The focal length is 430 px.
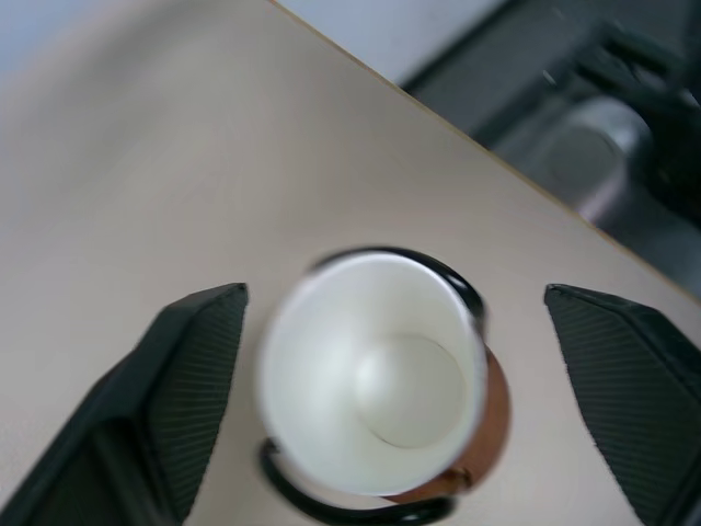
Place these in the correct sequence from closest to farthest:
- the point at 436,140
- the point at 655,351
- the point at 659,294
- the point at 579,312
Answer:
the point at 655,351 < the point at 579,312 < the point at 659,294 < the point at 436,140

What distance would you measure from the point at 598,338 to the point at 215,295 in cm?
7.6

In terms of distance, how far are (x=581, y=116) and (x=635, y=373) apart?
37.6cm

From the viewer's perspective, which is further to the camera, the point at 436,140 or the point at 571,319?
the point at 436,140

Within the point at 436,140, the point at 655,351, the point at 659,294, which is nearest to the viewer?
the point at 655,351

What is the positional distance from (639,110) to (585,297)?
36.6cm

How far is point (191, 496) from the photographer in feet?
0.235

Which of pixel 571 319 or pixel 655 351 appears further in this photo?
pixel 571 319

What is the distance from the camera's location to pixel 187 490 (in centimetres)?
7.0

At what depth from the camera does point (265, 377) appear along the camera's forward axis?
15.3 centimetres

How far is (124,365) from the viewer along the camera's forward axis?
0.213ft

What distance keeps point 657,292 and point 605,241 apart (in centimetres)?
3.8

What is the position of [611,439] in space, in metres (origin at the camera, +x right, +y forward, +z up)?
(0.048, 0.078, -0.032)

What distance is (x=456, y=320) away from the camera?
0.538 ft

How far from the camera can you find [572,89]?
97.2 cm

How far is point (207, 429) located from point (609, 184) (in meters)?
0.404

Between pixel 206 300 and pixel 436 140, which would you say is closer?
pixel 206 300

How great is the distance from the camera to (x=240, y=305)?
0.329 feet

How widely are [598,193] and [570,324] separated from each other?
0.343 m

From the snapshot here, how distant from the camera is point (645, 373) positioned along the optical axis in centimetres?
6.8

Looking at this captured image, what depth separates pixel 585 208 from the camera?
388 millimetres

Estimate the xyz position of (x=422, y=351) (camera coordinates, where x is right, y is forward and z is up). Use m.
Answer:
(0.039, 0.233, -0.046)

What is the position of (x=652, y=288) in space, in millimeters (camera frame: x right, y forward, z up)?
(164, 233, -13)
